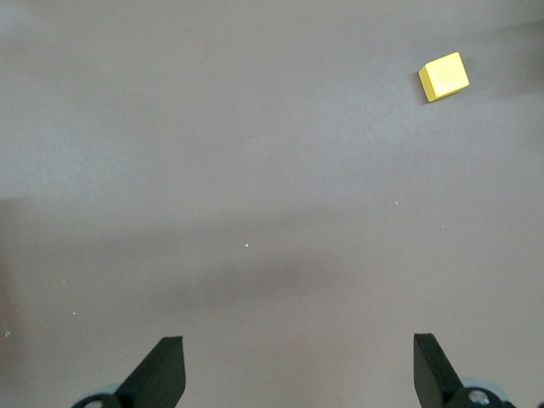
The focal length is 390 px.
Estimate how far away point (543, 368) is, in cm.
63.4
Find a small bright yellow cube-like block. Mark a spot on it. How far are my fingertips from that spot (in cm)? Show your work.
Where the fingertips would meet: at (299, 342), depth ≈ 16.4 cm
Small bright yellow cube-like block: at (444, 77), depth ≈ 54.5 cm
Forward = object depth - fingertip depth = 54.5 - 16.4 = 38.1 cm
Right of the fingertips ≈ 17.9 cm
Down from the fingertips ≈ -23.2 cm
Distance = √(forward² + right² + down²) = √(38.1² + 17.9² + (-23.2)²) = 48.1 cm
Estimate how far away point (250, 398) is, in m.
0.654
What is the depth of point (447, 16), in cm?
57.9
